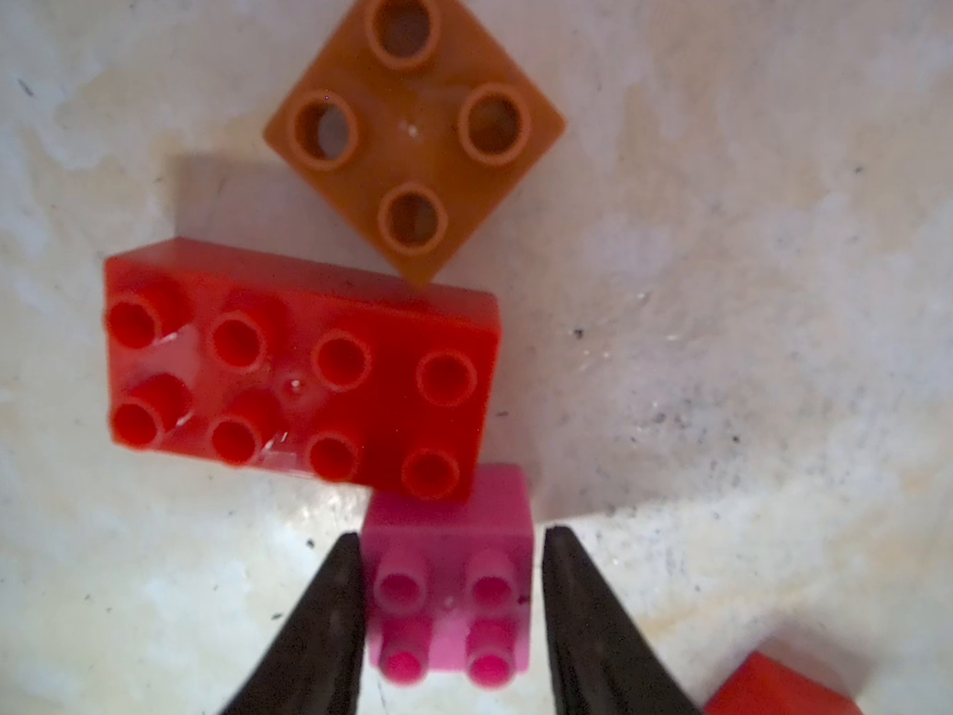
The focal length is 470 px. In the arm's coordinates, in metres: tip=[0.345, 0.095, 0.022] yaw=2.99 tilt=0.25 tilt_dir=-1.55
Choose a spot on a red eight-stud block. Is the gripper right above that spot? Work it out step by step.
Red eight-stud block: at (297, 371)
Going straight down, the gripper lands at: (451, 573)
Gap right in the image ≈ -0.025 m
Gap up in the image ≈ 0.044 m
Image right, in the arm's axes = (cos(yaw), sin(yaw)) = (cos(2.99), sin(2.99)) = (-0.989, 0.151)
Image up, in the arm's axes = (-sin(yaw), cos(yaw)) = (-0.151, -0.989)
Move = gap right × image right + gap up × image up = -0.025 × (-0.989, 0.151) + 0.044 × (-0.151, -0.989) = (0.018, -0.047) m
Goal = tip + move = (0.345, 0.095) + (0.018, -0.047) = (0.363, 0.048) m
Length of the move = √(0.018² + (-0.047)²) = 0.050 m
Lined up (within 0.02 m)? 0.050 ≥ 0.02, so no
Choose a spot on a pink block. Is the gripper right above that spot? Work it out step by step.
Pink block: at (450, 589)
Going straight down, the gripper lands at: (451, 573)
Gap right in the image ≈ 0.000 m
Gap up in the image ≈ 0.005 m (as if seen from straight overhead; perspective puts the point's pixel below the landing spot)
Image right, in the arm's axes = (cos(yaw), sin(yaw)) = (cos(2.99), sin(2.99)) = (-0.989, 0.151)
Image up, in the arm's axes = (-sin(yaw), cos(yaw)) = (-0.151, -0.989)
Move = gap right × image right + gap up × image up = 0.000 × (-0.989, 0.151) + 0.005 × (-0.151, -0.989) = (-0.001, -0.005) m
Goal = tip + move = (0.345, 0.095) + (-0.001, -0.005) = (0.344, 0.090) m
Length of the move = √((-0.001)² + (-0.005)²) = 0.005 m
Lined up (within 0.02 m)? 0.005 < 0.02, so yes
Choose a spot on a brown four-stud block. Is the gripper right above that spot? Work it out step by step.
Brown four-stud block: at (413, 108)
Going straight down, the gripper lands at: (451, 573)
Gap right in the image ≈ -0.004 m
Gap up in the image ≈ 0.081 m
Image right, in the arm's axes = (cos(yaw), sin(yaw)) = (cos(2.99), sin(2.99)) = (-0.989, 0.151)
Image up, in the arm's axes = (-sin(yaw), cos(yaw)) = (-0.151, -0.989)
Move = gap right × image right + gap up × image up = -0.004 × (-0.989, 0.151) + 0.081 × (-0.151, -0.989) = (-0.008, -0.081) m
Goal = tip + move = (0.345, 0.095) + (-0.008, -0.081) = (0.337, 0.014) m
Length of the move = √((-0.008)² + (-0.081)²) = 0.081 m
Lined up (within 0.02 m)? 0.081 ≥ 0.02, so no
